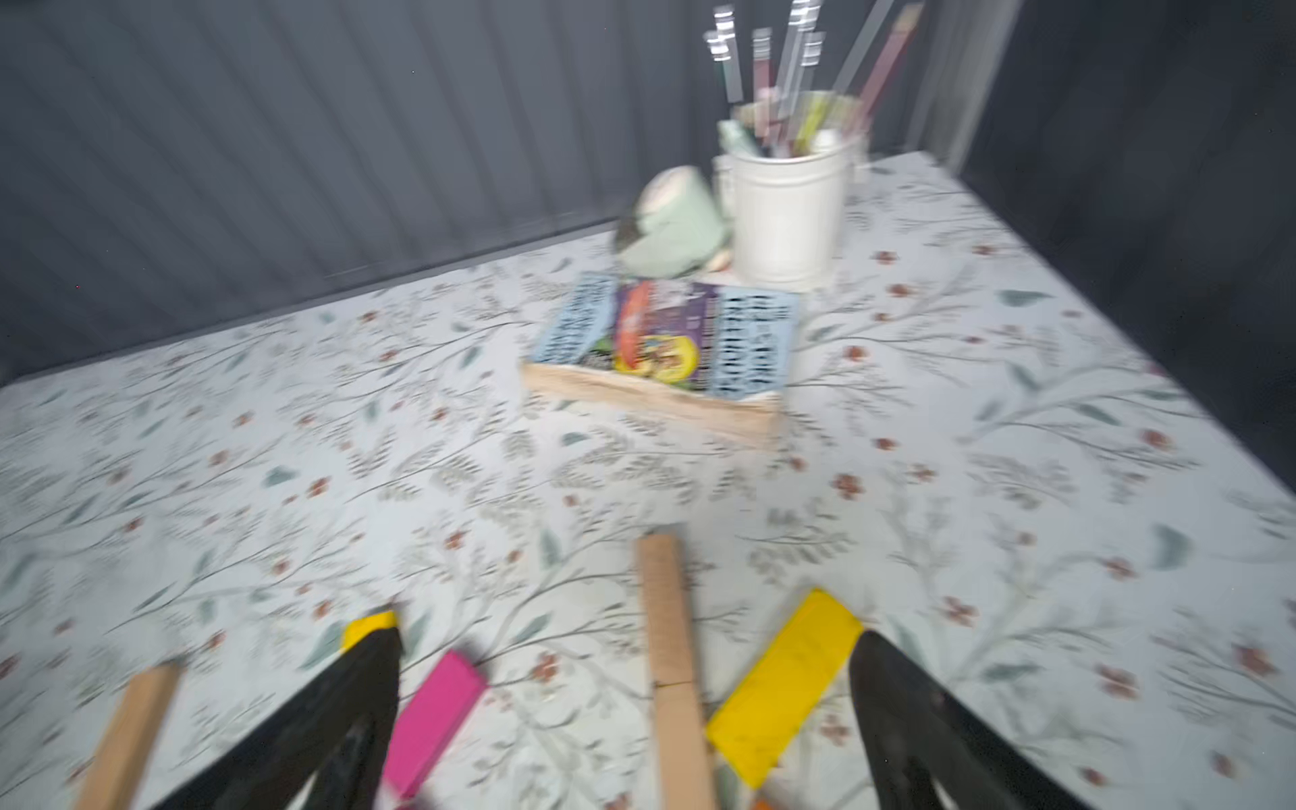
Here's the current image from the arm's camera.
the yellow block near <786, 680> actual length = 0.091 m.
